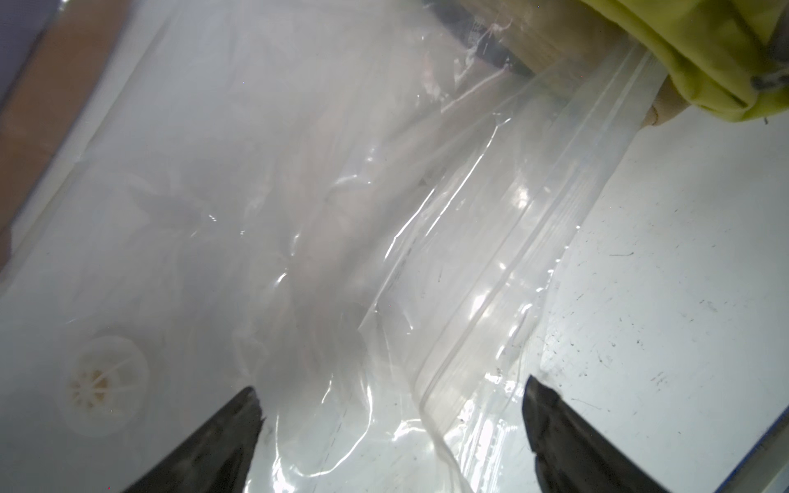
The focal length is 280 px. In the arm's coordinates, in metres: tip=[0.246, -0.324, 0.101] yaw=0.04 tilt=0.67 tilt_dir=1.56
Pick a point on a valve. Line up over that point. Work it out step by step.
Valve: pixel (105, 387)
Going straight down, the gripper lands at: (387, 350)
Gap right in the image ≈ -0.179 m
Gap up in the image ≈ -0.020 m
Image right, in the arm's axes = (cos(yaw), sin(yaw)) = (cos(0.04), sin(0.04)) = (0.999, 0.040)
Image up, in the arm's axes = (-sin(yaw), cos(yaw)) = (-0.040, 0.999)
Move = gap right × image right + gap up × image up = -0.179 × (0.999, 0.040) + (-0.020) × (-0.040, 0.999) = (-0.178, -0.027) m
Target = tip + move = (0.246, -0.324) + (-0.178, -0.027) = (0.068, -0.351) m
Length of the move = √((-0.178)² + (-0.027)²) = 0.180 m
Lined up to begin with (within 0.02 m)? 0.180 ≥ 0.02, so no
